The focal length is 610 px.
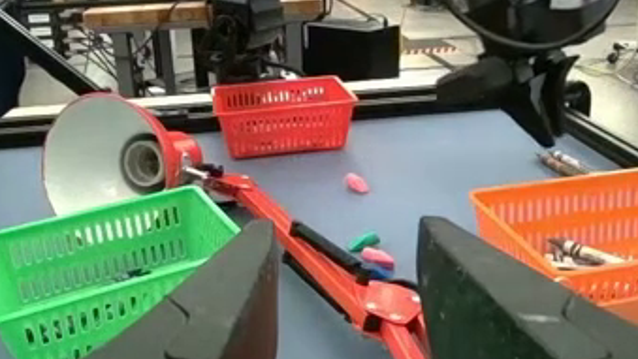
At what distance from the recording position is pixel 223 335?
0.066 metres

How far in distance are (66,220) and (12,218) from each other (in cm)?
16.4

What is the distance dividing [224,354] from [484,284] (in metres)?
0.035

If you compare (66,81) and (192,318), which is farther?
(66,81)

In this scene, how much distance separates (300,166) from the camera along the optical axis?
2.083ft

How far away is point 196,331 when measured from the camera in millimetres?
66

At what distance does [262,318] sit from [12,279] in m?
0.367

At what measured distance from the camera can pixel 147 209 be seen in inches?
17.17

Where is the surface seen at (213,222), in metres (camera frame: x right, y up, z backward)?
(-0.073, -0.030, -0.419)

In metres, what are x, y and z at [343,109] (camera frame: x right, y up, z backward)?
(0.025, 0.075, -0.657)

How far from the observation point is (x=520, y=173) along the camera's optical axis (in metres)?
0.594

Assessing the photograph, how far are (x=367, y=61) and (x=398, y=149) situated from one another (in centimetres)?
244.0

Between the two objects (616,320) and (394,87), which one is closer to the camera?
(616,320)

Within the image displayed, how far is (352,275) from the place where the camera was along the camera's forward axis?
0.375 m

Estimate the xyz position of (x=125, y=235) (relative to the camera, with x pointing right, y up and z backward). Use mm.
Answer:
(-140, -41, -434)

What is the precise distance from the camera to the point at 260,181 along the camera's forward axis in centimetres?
60.1

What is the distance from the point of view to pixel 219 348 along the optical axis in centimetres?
6.4

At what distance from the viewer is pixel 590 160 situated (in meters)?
0.619

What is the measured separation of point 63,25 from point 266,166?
183.1 cm

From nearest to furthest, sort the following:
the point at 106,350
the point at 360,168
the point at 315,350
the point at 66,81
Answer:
the point at 106,350, the point at 315,350, the point at 360,168, the point at 66,81

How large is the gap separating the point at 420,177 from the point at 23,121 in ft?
1.675

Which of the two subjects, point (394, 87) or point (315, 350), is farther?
point (394, 87)

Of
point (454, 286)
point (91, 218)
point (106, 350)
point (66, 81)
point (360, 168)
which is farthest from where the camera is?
point (66, 81)
